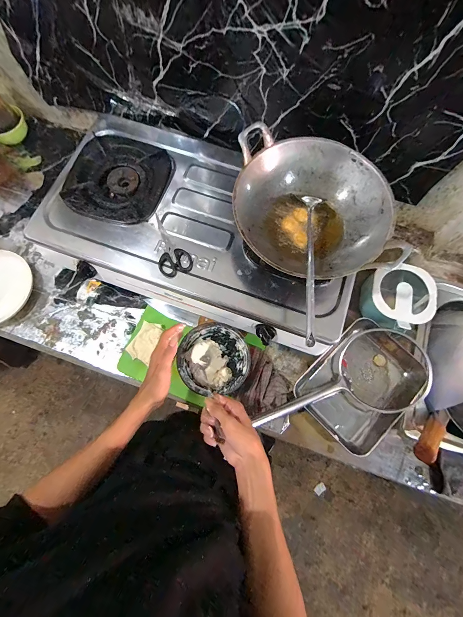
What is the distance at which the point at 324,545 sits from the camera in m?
1.140

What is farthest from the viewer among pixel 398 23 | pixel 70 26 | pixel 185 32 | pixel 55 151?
pixel 55 151

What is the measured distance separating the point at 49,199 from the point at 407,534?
5.557 feet

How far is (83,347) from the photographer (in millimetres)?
640

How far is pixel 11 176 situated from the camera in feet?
2.637

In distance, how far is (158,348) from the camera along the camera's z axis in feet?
1.602

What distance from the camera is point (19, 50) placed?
626mm

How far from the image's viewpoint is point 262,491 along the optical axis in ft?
1.335

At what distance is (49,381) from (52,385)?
2.5cm

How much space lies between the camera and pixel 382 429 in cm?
57.2

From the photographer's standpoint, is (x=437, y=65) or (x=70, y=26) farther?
(x=70, y=26)

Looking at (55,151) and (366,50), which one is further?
(55,151)

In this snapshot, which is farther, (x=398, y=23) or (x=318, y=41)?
(x=318, y=41)

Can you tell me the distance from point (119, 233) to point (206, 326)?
10.73 inches

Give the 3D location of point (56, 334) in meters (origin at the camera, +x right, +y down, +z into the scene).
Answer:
(-0.407, 0.060, 0.648)

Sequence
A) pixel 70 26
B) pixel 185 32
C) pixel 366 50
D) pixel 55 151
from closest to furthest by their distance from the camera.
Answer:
pixel 366 50
pixel 185 32
pixel 70 26
pixel 55 151

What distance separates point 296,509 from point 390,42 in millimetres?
1486

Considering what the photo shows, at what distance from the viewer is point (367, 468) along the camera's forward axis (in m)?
0.579

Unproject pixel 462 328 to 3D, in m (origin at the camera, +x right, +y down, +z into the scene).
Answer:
(0.501, 0.044, 0.603)

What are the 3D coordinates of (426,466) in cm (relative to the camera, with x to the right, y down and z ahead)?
(39.7, 32.3, 56.6)

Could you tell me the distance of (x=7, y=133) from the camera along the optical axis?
0.749 m

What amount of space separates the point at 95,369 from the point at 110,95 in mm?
649

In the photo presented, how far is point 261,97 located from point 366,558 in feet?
5.393
